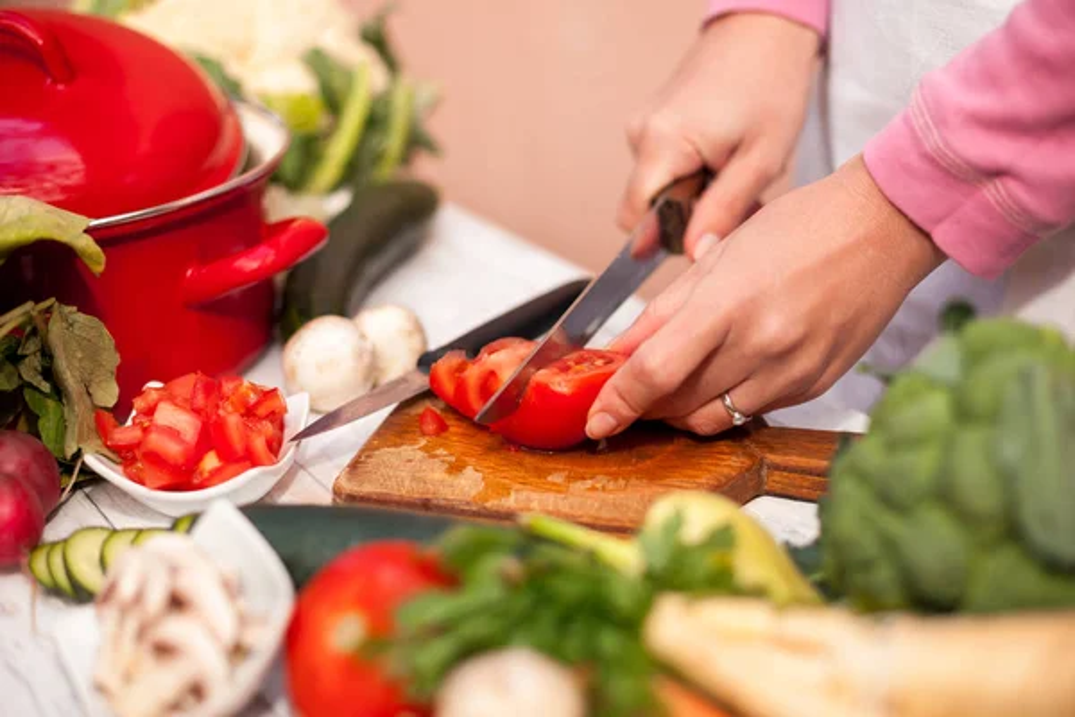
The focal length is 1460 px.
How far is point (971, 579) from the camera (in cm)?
57.8
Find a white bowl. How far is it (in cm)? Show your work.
Pixel: (224, 490)
Edge pixels: (129, 495), (296, 449)
Size in the image = sqrt((296 - 129)**2 + (495 - 449)**2) = 173 px
Actual size ~ 9.4 cm
Depth = focal length * actual size / size in the image = 1460 * 9.4 / 173 = 79.3 cm
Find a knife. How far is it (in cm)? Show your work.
Pixel: (468, 341)
Edge pixels: (292, 438), (586, 284)
Size in the image = sqrt((586 - 292)**2 + (438 - 284)**2) = 332 px
Actual size ~ 20.8 cm
Depth = focal length * actual size / size in the image = 1460 * 20.8 / 332 = 91.5 cm
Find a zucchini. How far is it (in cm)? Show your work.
Pixel: (359, 251)
Edge pixels: (280, 330), (429, 185)
Size in the image = sqrt((429 - 280)**2 + (330 - 185)**2) = 208 px
Actual size ~ 14.8 cm
Depth = focal length * actual size / size in the image = 1460 * 14.8 / 208 = 103.9 cm
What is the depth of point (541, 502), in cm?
79.1
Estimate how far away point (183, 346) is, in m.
0.88
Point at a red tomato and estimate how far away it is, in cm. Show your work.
Pixel: (540, 398)
Edge pixels: (430, 380), (595, 397)
Size in the image = sqrt((595 - 430)**2 + (397 - 380)**2) = 166 px
Actual size ~ 9.3 cm
Depth = focal length * actual size / size in the image = 1460 * 9.3 / 166 = 81.8 cm
